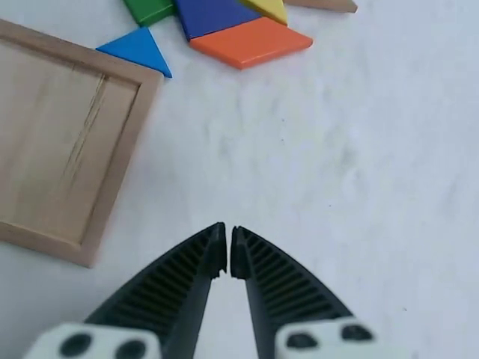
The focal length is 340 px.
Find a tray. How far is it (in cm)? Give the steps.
Location: (120, 172)
Opposite edges: (17, 245), (83, 46)
Apparent span = √((83 - 17)² + (245 - 46)²) = 210 px
Actual span ≈ 12.2 cm
Depth = focal length × actual span / apparent span = 340 × 12.2 / 210 = 19.8 cm
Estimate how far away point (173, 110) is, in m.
0.21
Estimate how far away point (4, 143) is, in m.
0.20
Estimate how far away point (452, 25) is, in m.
0.22
